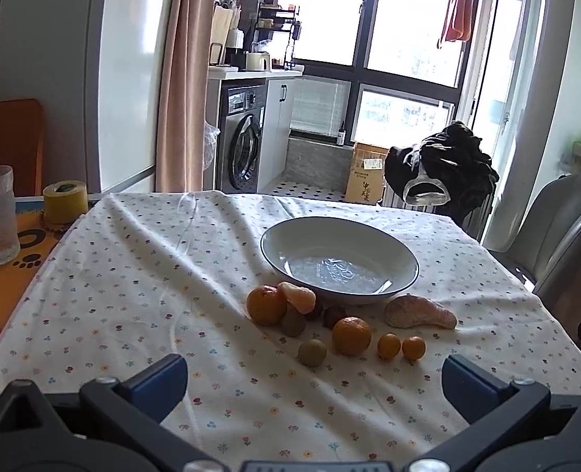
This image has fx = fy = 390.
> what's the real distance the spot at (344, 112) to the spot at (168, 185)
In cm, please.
approximately 197.6 centimetres
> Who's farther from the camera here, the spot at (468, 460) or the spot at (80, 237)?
the spot at (80, 237)
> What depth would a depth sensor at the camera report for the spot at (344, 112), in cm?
approximately 300.0 centimetres
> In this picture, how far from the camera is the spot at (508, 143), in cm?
approximately 153.7 centimetres
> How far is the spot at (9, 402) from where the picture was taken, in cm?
approximately 6.8 centimetres
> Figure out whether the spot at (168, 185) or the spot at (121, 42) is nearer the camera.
the spot at (121, 42)
